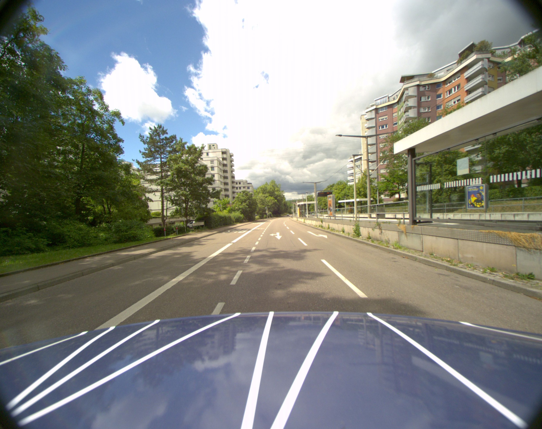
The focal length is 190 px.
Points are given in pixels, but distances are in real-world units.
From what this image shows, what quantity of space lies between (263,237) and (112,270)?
8970mm

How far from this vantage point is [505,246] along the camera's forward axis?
397 centimetres

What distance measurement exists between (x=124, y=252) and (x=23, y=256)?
16.3ft

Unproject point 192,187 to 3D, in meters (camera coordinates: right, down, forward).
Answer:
(-9.26, -3.39, 22.27)

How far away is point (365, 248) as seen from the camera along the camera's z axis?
8709 mm

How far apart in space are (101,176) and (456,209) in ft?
132

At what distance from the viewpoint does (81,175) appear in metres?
14.4

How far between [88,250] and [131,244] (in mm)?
2547

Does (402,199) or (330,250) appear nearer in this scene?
(330,250)

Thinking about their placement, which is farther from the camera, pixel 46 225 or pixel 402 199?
pixel 402 199

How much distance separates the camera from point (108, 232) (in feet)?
46.0

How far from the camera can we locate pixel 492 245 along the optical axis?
424cm

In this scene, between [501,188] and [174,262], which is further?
[174,262]

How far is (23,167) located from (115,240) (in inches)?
227

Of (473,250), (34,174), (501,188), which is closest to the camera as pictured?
(501,188)

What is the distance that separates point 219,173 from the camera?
255 ft

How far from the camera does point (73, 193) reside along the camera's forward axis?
1247 cm

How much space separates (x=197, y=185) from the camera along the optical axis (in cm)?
2046

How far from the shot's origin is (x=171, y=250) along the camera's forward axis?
33.1ft

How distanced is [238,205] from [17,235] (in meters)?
33.5

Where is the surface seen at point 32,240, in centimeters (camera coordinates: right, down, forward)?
(-1335, 132, 1059)

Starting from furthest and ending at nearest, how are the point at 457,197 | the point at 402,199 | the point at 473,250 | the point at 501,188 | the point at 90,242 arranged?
the point at 402,199 > the point at 457,197 > the point at 90,242 > the point at 473,250 > the point at 501,188

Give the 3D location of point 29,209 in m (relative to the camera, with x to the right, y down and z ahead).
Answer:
(-13.03, -0.40, 10.24)
